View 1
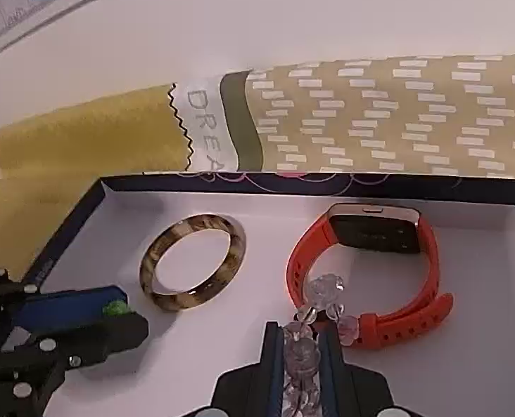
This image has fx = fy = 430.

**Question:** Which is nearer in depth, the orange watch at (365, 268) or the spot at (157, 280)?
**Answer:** Looks like the orange watch at (365, 268).

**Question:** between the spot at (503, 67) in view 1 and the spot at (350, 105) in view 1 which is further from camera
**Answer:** It's the spot at (350, 105) in view 1.

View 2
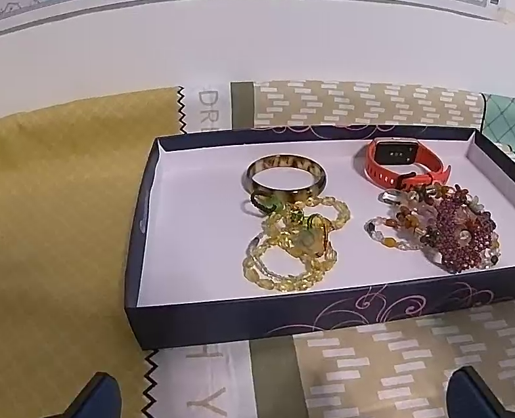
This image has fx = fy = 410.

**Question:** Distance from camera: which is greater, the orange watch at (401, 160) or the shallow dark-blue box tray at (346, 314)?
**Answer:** The orange watch is the farther one.

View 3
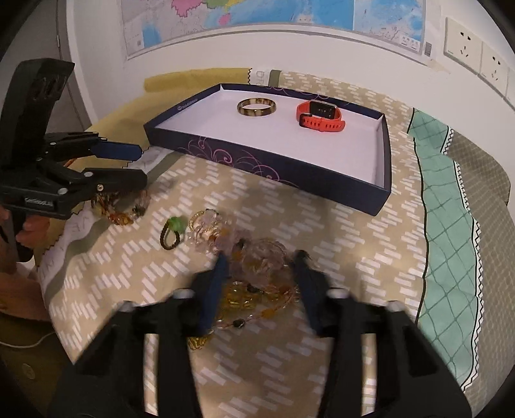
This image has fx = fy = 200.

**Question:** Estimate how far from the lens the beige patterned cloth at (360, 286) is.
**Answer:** I'd say 115 millimeters.

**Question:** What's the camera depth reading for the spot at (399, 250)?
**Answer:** The camera is 129 millimeters from the spot at (399, 250).

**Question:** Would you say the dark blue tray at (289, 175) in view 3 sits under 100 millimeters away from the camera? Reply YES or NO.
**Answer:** NO

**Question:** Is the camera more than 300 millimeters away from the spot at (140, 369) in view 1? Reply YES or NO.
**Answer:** NO

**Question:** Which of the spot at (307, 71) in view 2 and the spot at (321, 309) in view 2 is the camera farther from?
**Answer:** the spot at (307, 71) in view 2

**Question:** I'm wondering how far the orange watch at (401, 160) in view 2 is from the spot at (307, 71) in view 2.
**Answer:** roughly 144 millimeters

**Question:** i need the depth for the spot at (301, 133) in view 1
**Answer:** The camera is 289 millimeters from the spot at (301, 133) in view 1.

